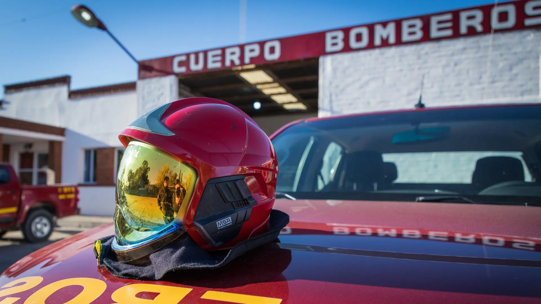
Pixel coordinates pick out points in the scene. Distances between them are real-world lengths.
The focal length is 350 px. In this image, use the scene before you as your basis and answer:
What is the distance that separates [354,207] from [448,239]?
528 millimetres

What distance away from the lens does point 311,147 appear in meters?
2.34

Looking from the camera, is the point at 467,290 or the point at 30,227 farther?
the point at 30,227

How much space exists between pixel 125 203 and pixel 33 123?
13130 millimetres

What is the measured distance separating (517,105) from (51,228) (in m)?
9.03

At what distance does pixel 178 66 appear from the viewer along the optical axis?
30.2 feet

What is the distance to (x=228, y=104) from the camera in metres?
1.26

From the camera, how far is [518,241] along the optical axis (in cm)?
96

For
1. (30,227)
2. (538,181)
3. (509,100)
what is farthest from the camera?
(30,227)

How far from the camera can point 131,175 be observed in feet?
3.19

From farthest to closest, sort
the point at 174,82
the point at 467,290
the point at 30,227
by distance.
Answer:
the point at 174,82
the point at 30,227
the point at 467,290

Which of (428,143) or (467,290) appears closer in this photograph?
(467,290)

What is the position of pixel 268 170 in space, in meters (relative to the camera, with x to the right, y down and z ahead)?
(-0.01, 0.06, 1.18)

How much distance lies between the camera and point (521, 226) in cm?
110

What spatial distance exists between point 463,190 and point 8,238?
9.65 metres

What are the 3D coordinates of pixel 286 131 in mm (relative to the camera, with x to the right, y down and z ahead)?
(100, -130, 2211)

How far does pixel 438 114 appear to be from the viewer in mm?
2008

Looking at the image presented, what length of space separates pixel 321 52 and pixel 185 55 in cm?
365

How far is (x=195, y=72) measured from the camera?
898 cm

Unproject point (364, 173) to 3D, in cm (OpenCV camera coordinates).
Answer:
(55, 13, 205)

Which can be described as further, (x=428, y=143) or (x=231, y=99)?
(x=231, y=99)

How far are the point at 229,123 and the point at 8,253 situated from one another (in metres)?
7.23

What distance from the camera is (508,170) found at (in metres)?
1.92
